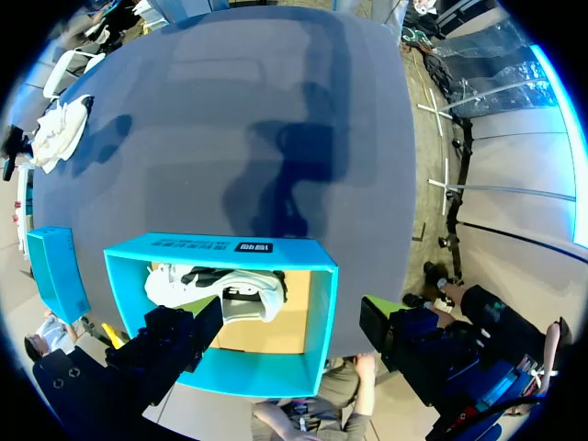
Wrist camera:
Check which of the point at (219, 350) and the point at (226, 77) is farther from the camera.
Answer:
point at (219, 350)
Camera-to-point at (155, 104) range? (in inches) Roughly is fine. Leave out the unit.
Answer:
12
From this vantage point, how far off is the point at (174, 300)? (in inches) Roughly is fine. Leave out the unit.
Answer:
11
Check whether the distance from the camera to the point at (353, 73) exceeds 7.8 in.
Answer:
yep
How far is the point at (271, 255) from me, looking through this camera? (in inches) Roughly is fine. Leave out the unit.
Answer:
10
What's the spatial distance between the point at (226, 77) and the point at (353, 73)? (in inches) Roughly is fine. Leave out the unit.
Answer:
11
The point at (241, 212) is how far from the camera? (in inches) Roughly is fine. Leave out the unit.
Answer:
14
